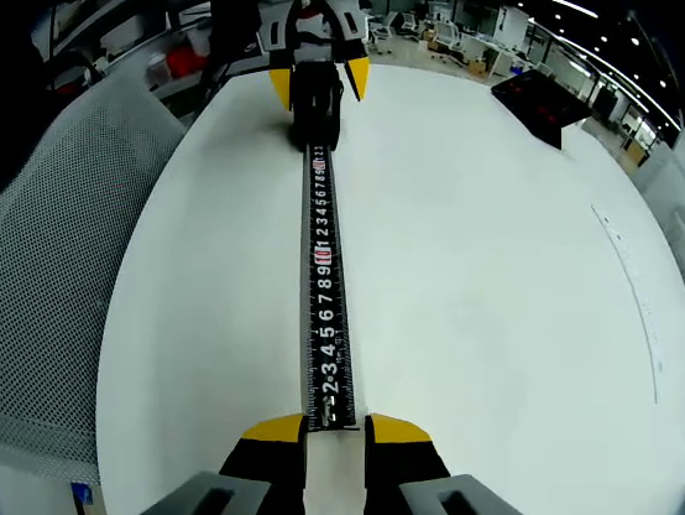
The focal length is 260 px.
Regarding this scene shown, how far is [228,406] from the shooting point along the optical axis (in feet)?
0.395

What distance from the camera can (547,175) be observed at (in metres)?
0.247

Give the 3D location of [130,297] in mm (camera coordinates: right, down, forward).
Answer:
(-168, 27, 156)

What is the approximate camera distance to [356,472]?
0.102m

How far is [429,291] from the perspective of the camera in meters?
0.162

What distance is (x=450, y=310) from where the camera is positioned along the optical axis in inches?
6.10

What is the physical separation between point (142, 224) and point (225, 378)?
17.6 cm

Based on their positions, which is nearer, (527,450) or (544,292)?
(527,450)

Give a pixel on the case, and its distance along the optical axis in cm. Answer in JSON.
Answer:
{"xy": [315, 100], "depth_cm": 21.9}

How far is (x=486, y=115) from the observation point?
0.329m

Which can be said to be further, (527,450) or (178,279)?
(178,279)

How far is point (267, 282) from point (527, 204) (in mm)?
250

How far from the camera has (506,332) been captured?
14.6 centimetres

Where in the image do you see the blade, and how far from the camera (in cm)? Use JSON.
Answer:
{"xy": [324, 292], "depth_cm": 15.6}

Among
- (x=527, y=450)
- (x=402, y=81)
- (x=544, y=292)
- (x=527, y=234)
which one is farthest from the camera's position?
(x=402, y=81)

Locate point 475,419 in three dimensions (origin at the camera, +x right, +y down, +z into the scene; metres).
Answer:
(0.079, 0.091, 0.117)

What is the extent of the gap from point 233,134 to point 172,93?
1.007 meters

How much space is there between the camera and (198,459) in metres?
0.100

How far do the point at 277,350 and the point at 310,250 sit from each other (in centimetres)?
6.9
